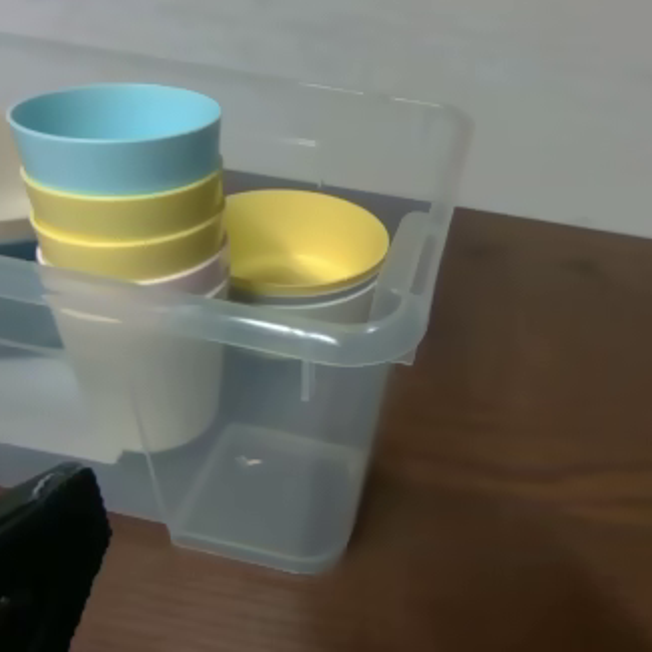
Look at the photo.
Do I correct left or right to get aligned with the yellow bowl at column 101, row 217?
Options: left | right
left
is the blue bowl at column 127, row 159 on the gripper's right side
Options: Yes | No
No
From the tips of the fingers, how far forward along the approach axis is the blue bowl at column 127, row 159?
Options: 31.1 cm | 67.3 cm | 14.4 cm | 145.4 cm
14.4 cm
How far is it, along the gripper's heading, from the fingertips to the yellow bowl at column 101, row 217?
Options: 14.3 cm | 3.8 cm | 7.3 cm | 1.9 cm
14.3 cm
